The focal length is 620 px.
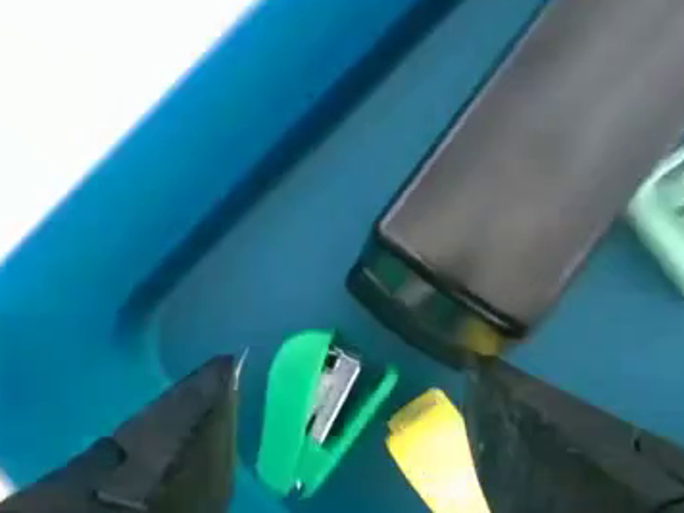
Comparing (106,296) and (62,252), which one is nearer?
(62,252)

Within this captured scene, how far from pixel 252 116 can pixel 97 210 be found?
3.7 centimetres

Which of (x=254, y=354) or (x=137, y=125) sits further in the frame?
(x=254, y=354)

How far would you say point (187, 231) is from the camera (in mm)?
138

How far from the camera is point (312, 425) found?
13.5cm

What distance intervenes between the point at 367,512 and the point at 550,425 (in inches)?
3.34

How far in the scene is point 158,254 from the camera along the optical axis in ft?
0.441

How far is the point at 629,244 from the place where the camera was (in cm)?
14.9

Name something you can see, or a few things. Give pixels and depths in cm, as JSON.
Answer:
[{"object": "dark cylinder", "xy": [571, 143], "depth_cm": 9.2}, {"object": "green stapler remover", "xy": [312, 417], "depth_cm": 13.6}]

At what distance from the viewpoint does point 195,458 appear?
0.245 feet

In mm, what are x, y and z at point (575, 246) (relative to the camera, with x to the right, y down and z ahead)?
(32, -1, 89)

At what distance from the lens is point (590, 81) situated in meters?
0.093

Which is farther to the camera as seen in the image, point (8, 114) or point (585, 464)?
point (8, 114)

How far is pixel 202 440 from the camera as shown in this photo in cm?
7.8

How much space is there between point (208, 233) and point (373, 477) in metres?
0.071

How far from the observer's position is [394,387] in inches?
5.83

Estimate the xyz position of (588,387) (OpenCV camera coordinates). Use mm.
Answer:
(56, 30, 147)

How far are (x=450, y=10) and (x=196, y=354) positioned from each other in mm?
105
